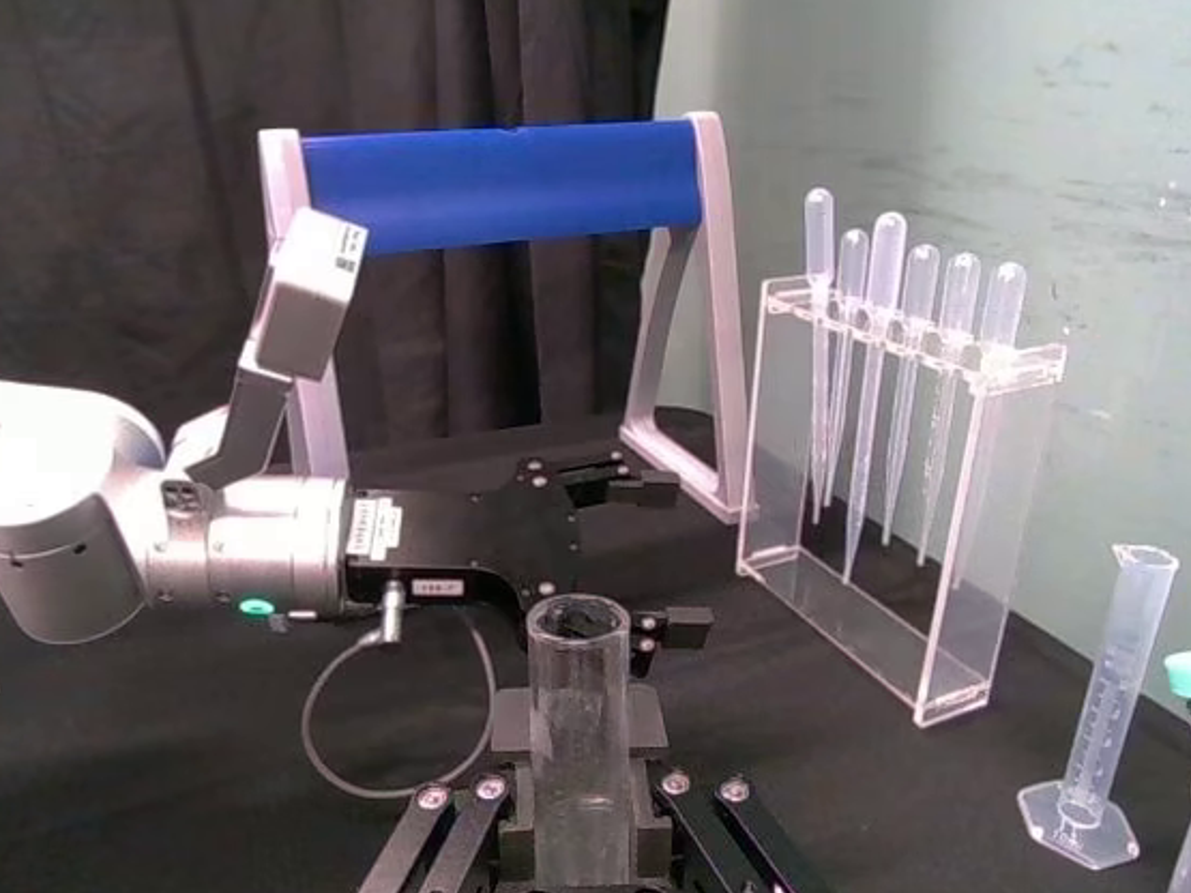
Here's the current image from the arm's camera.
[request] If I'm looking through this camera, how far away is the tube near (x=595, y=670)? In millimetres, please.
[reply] about 142 mm
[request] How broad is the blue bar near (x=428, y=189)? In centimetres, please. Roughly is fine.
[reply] about 7 cm
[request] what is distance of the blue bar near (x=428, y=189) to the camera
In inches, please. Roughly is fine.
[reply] about 20 in
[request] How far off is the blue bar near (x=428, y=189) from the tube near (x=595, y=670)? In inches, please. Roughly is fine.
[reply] about 17 in
